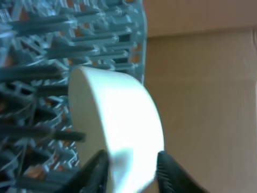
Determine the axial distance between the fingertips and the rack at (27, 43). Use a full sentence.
The approach depth from the fingertips to the rack at (27, 43) is about 137 millimetres.
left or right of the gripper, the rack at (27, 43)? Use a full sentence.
Horizontally, the rack at (27, 43) is offset from the gripper to the left.
